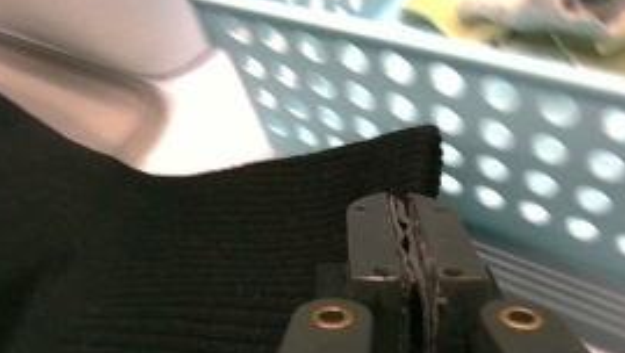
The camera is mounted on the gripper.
Which is further into the scene, the point at (12,314) or the point at (354,10)? Answer in JSON.
Answer: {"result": "point at (354,10)"}
Find the distance between the point at (293,342) and the camera. (in cm) Answer in JSON.
Answer: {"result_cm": 6.4}
For the log: distance between the point at (551,156) and the point at (293,342)? (in cm) Answer in JSON.
Answer: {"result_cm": 10.1}
Let me know the depth of the point at (358,8). (in cm) Answer in JSON.
Answer: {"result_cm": 25.9}
Does the point at (458,265) fall at a range of less than 3 cm from the camera? Answer in JSON.
Answer: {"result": false}
checking depth order, the point at (563,19) or the point at (551,156) nearer the camera? Answer in JSON.
Answer: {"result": "point at (551,156)"}
